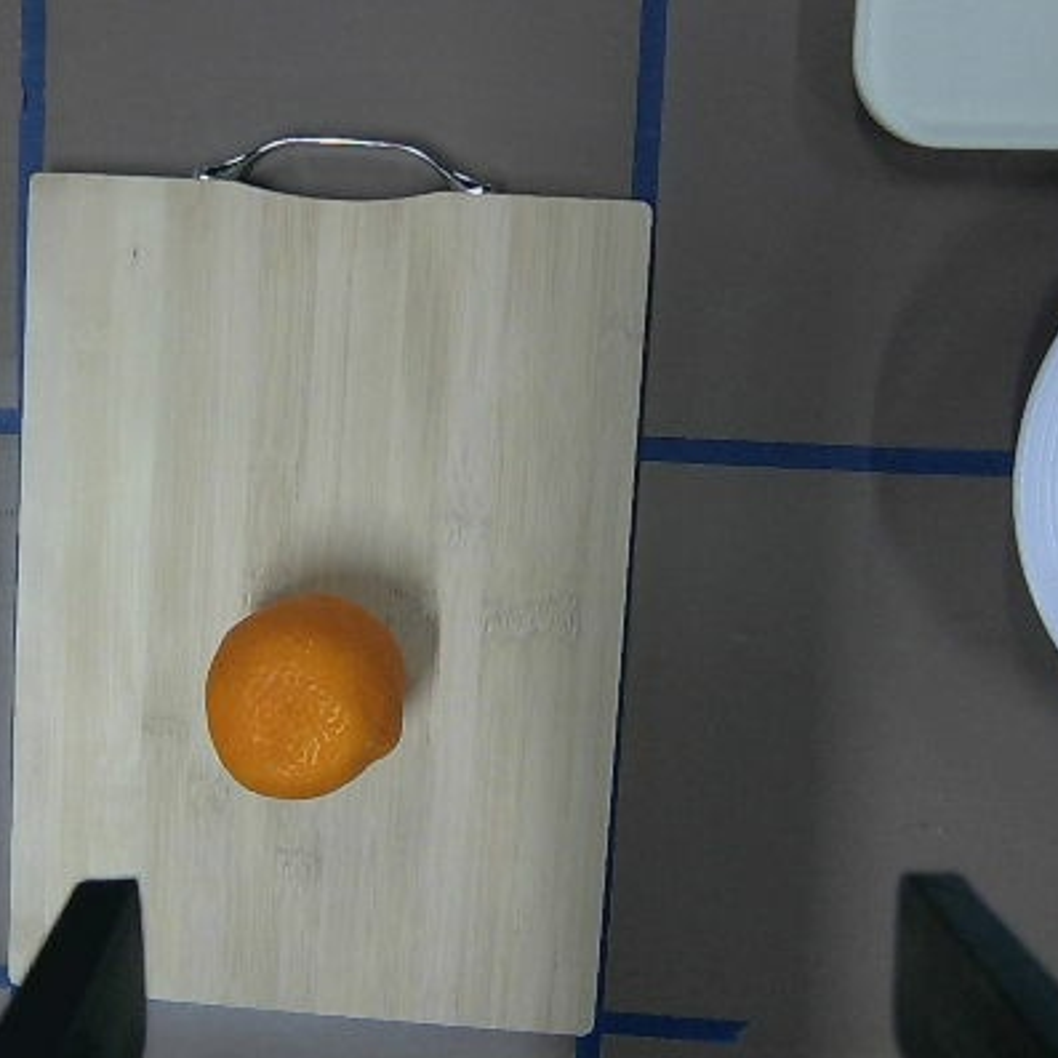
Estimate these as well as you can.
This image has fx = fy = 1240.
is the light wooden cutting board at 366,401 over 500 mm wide No
